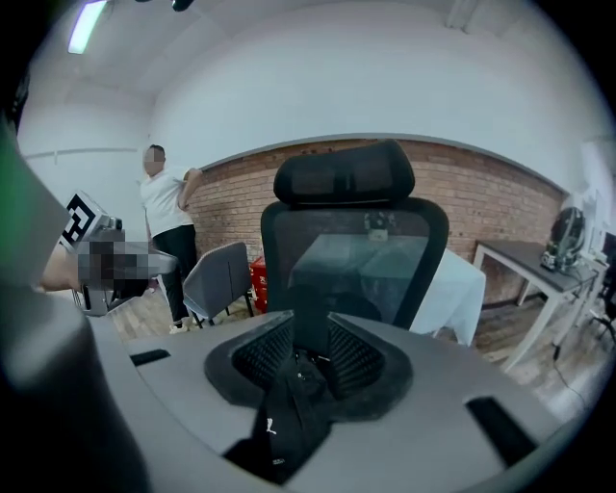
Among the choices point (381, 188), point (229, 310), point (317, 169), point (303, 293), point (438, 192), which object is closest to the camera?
point (381, 188)

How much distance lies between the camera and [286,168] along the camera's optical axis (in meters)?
0.377

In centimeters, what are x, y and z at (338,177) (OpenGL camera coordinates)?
(6.6, 15.9, -32.6)

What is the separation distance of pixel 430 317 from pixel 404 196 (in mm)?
528

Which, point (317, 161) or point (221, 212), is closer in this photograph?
point (317, 161)

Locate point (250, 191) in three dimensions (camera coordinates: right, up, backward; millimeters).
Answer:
(-500, 444, -1130)

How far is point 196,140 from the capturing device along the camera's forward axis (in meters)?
0.979

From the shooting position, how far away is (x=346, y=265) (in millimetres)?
357

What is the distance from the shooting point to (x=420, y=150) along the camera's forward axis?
0.729 meters

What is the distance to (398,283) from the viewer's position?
29.8 cm

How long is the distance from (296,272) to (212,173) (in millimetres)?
1420

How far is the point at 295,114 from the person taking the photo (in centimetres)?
75.8

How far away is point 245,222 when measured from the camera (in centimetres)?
123.0

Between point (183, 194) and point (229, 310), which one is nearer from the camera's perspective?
point (183, 194)

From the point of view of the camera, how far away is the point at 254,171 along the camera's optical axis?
1074 mm

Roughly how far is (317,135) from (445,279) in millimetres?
992

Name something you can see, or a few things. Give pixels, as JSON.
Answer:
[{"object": "bag", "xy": [280, 425]}]

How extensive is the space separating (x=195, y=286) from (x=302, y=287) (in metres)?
0.560
